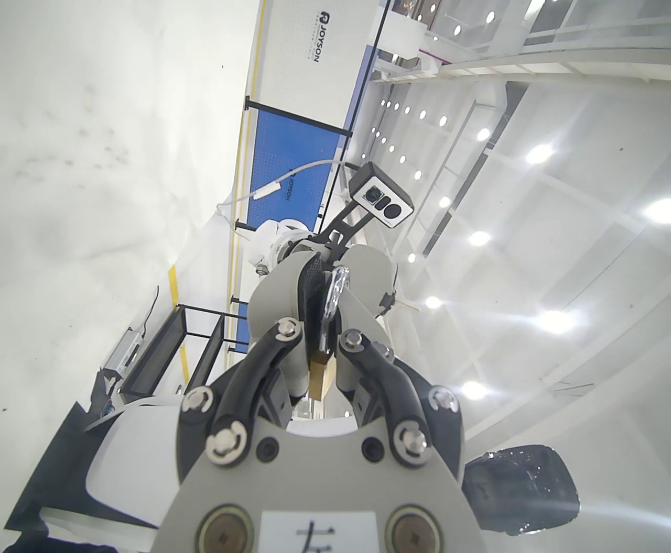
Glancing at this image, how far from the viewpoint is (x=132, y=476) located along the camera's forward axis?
349 millimetres

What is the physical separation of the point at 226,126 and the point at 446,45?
12213mm

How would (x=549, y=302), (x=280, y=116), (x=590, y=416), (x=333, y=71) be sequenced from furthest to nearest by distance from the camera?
(x=549, y=302), (x=590, y=416), (x=280, y=116), (x=333, y=71)

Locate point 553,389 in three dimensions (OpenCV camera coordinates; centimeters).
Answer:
(515.5, 255.4, 534.1)

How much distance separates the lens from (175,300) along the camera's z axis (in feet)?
7.182

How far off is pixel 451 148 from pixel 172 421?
36.249ft

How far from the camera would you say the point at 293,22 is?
212.7 cm

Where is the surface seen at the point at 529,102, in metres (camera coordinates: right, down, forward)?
(5.720, -4.879, 6.531)

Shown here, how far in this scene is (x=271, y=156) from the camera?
9.507 ft

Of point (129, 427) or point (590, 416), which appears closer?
point (129, 427)

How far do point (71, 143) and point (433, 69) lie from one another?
12582 mm

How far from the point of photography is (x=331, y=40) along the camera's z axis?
219.8cm

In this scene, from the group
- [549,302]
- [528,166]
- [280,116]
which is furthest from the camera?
[528,166]

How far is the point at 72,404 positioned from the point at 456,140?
11178mm

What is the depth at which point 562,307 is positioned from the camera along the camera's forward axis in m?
5.420

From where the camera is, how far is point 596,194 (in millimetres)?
4947

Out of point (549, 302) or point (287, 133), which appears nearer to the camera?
point (287, 133)

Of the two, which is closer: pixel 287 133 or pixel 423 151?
pixel 287 133

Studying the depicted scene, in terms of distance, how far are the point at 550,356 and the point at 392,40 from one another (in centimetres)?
1111.0

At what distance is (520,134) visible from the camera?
6755mm

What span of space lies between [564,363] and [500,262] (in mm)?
2874

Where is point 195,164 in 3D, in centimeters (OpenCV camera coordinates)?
(-20.4, -17.6, 38.4)

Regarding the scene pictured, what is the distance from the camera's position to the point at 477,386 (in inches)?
273.53
